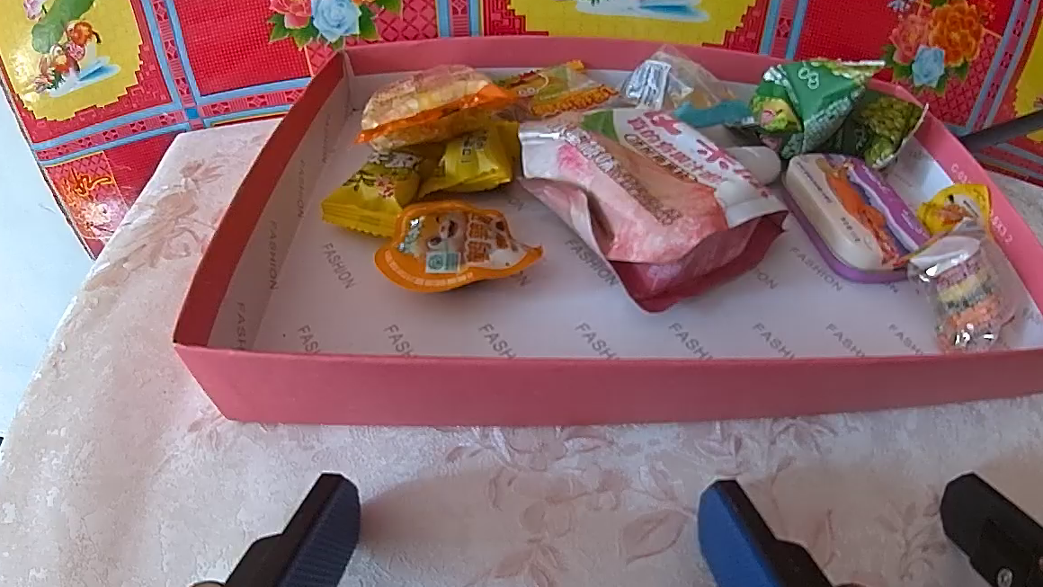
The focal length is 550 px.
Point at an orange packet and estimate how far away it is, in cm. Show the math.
Pixel: (446, 244)
Opposite edges: (375, 254), (512, 236)
Apparent size = √((512 − 375)² + (254 − 236)²) = 138 px
Physical size ≈ 3.9 cm
Distance = focal length × physical size ÷ apparent size = 550 × 3.9 ÷ 138 = 15.5 cm
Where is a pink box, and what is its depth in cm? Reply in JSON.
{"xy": [276, 269], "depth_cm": 16.3}
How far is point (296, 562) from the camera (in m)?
0.08
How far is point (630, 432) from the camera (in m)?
0.13
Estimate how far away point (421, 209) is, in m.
0.16
